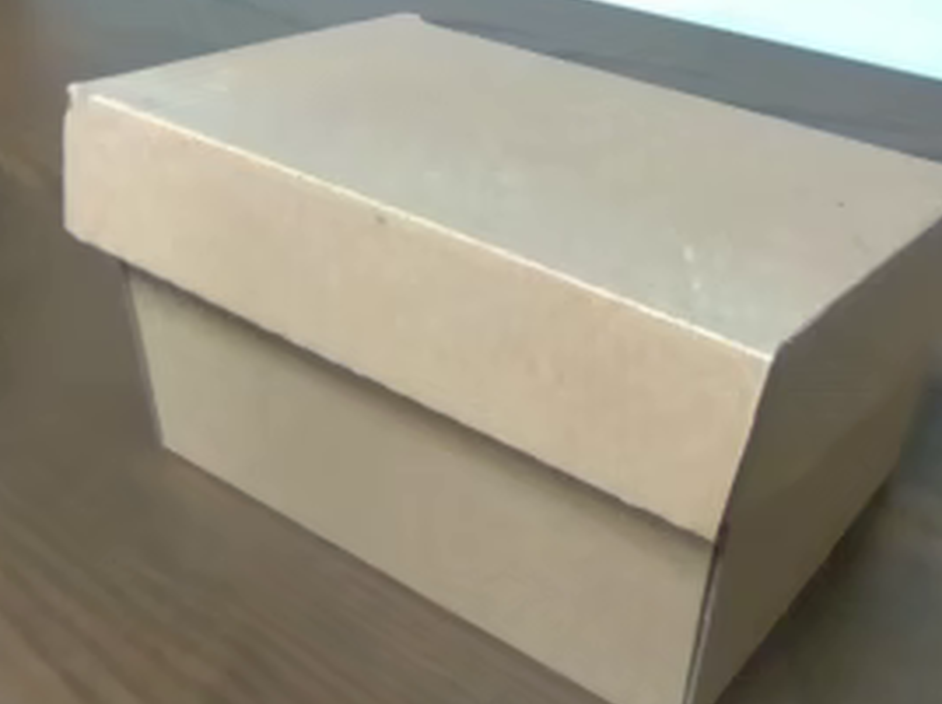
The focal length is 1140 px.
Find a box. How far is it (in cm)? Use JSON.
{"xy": [548, 299], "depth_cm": 22.2}
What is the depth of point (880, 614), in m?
0.31
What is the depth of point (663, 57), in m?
0.60
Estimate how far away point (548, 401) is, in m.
0.23
